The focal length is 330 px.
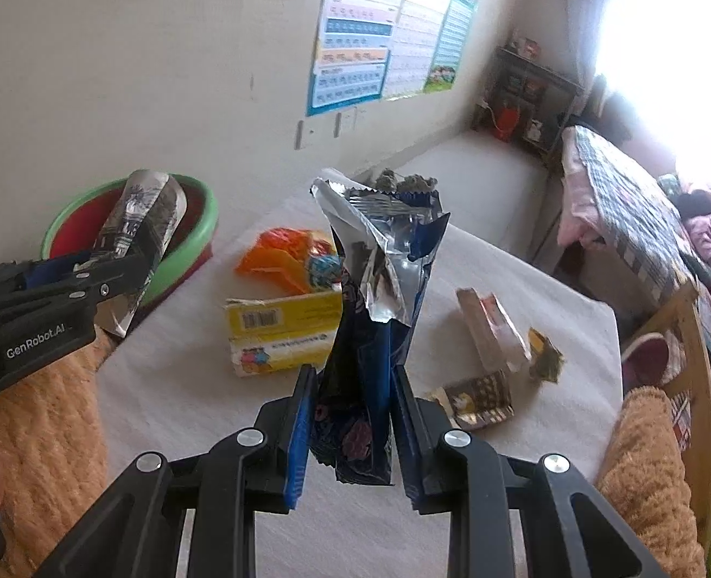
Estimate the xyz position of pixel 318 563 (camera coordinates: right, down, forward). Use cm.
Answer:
(-2.6, 20.0, 18.1)

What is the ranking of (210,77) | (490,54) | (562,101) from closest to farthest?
(210,77)
(490,54)
(562,101)

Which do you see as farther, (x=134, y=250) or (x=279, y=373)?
(x=279, y=373)

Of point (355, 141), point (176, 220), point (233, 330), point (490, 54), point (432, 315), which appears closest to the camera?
point (176, 220)

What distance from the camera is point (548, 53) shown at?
1833mm

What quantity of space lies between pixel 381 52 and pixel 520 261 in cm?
86.8

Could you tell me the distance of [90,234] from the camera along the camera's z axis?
1.237 feet

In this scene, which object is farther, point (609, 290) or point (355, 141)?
point (355, 141)

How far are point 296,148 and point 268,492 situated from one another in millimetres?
928

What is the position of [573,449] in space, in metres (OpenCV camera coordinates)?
(0.235, 0.169, 0.270)

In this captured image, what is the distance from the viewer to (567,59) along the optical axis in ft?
5.796

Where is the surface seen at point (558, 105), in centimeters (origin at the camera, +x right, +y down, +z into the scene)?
(162.8, -147.4, 201.0)

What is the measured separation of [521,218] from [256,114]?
51.30 inches

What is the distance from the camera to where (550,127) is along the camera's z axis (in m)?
2.064

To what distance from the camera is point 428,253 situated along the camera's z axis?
0.372 feet

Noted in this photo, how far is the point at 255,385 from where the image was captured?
0.269 meters

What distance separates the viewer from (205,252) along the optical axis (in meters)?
0.344

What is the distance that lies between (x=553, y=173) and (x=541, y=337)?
2.090m

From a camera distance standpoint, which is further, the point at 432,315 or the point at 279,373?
the point at 432,315

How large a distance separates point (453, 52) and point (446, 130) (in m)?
0.594

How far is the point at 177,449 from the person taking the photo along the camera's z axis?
216 mm

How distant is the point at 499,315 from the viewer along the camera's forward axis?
330 millimetres

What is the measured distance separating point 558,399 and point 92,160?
0.757 meters
